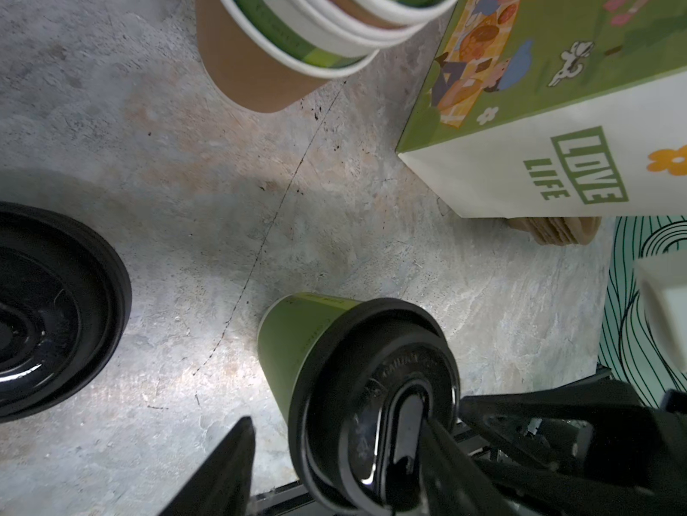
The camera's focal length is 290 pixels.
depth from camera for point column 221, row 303 7.6 in
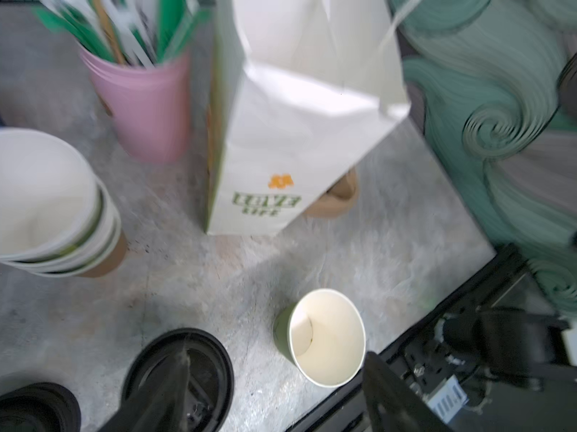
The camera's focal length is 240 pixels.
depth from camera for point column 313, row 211 13.9 in
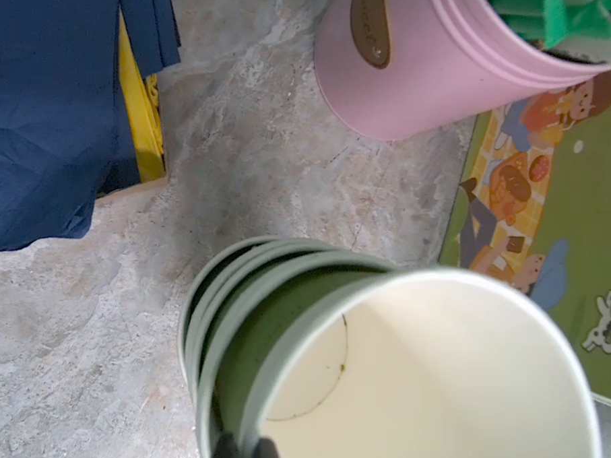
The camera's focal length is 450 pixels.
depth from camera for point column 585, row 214 9.9 in
